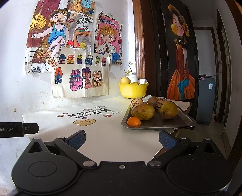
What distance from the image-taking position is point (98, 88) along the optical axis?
2.176 ft

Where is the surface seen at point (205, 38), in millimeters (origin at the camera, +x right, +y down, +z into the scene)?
(1814, -1441, 1646)

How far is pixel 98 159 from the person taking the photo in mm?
169

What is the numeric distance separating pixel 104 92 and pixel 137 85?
21.3 cm

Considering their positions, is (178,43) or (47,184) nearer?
(47,184)

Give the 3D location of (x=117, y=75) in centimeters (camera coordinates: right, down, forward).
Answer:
(-3.8, -20.0, 77.7)

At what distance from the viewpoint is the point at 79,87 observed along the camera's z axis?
0.562 meters

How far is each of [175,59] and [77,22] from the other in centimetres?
97.5

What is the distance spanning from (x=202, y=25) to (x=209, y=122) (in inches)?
83.55

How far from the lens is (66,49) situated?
1.499 feet

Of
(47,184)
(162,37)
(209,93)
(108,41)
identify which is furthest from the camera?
(209,93)

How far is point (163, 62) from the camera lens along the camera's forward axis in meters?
0.951

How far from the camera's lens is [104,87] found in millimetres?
703

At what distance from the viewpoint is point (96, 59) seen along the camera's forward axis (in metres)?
0.624

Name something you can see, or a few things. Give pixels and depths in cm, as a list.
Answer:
- bowl (133,90): 67.3 cm
- tray (181,120): 30.4 cm

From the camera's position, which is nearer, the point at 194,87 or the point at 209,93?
the point at 194,87

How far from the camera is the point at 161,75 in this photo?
0.967 metres

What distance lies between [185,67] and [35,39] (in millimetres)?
1379
